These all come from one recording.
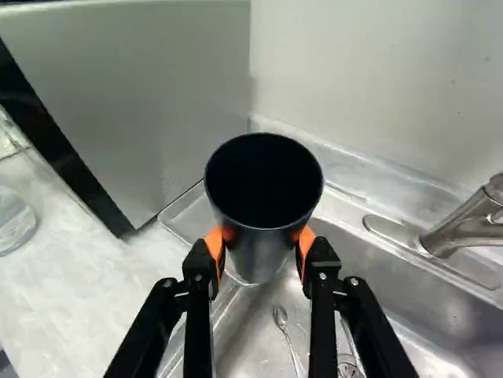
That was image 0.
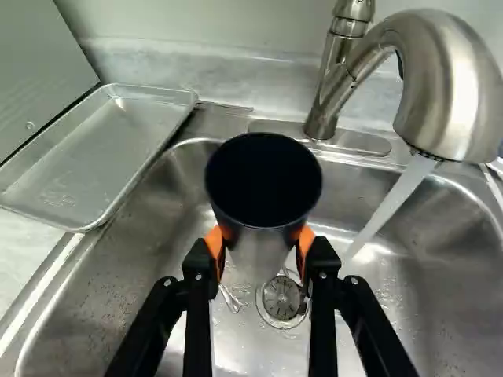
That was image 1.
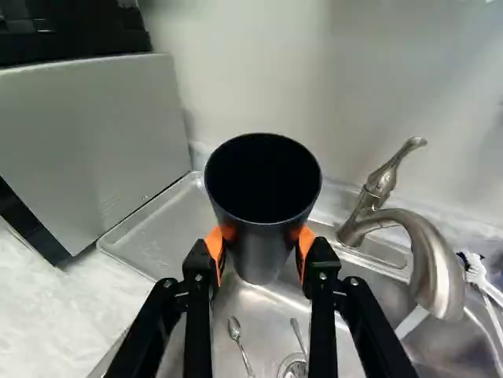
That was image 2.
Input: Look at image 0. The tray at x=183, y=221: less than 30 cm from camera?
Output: Nope.
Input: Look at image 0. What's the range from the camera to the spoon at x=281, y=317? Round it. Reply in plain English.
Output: Maybe 46 cm.
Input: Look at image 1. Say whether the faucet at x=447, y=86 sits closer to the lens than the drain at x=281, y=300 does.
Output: Yep.
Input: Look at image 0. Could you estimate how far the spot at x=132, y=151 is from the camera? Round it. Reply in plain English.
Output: Estimated at 27 cm.
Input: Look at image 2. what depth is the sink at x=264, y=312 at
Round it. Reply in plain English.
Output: 51 cm, roughly.
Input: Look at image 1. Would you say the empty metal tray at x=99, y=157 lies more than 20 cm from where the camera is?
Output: Yep.
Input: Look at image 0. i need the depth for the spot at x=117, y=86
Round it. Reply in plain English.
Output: The spot at x=117, y=86 sits about 22 cm away.
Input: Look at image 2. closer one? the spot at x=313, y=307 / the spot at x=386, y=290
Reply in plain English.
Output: Looks like the spot at x=313, y=307.
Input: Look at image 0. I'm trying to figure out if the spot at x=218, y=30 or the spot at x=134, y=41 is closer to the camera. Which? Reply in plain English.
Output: The spot at x=134, y=41 is nearer.
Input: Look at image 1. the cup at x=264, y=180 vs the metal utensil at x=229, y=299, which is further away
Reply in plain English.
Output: The metal utensil is more distant.
